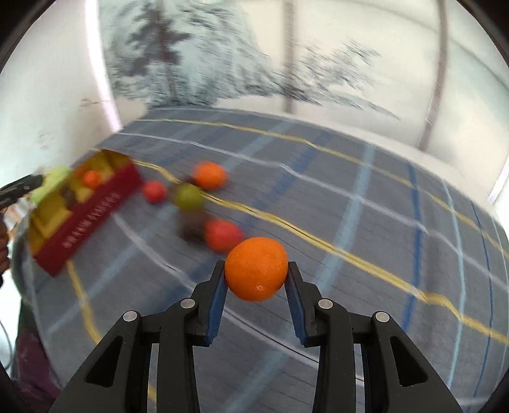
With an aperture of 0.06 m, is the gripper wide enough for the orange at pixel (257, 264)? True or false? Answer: True.
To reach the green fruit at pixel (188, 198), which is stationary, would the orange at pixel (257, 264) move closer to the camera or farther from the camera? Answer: farther
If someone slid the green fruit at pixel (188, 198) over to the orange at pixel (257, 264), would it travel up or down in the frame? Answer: down
